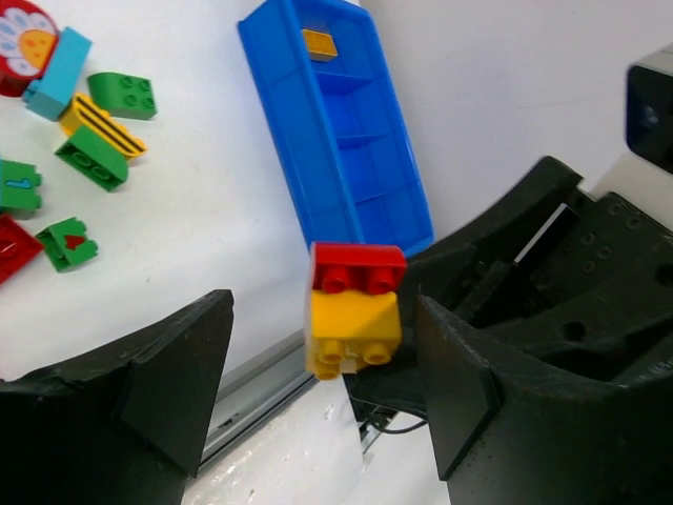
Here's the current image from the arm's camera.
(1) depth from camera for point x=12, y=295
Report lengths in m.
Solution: Approx. 0.279 m
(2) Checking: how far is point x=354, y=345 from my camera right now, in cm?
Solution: Approx. 14.4 cm
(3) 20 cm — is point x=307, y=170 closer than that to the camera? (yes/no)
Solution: No
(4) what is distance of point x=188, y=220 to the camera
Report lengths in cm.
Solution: Approx. 39.7 cm
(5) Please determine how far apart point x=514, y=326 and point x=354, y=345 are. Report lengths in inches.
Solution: Approx. 2.3 in
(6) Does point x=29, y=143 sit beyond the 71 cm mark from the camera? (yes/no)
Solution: No
